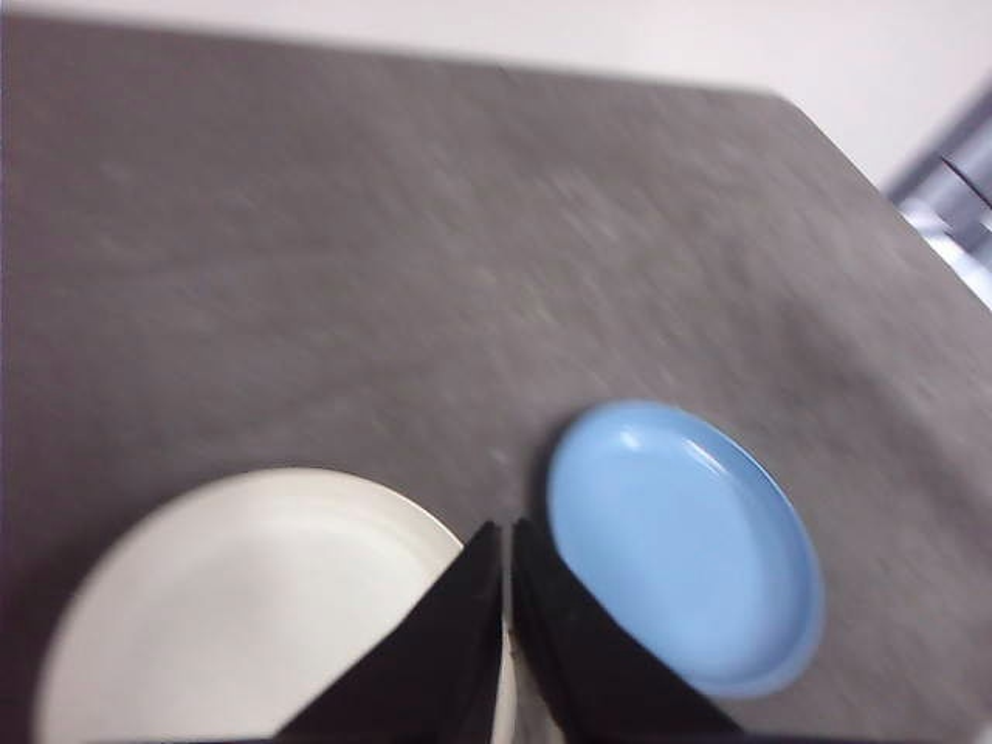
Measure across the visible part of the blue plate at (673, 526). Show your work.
Actual size ≈ 20.5 cm
Edge pixels: (572, 427), (807, 663)
Apparent size = sqrt((807 - 572)^2 + (663 - 427)^2) = 333 px
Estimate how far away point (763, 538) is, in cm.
50.1
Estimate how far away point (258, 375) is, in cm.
43.1
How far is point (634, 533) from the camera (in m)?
0.464
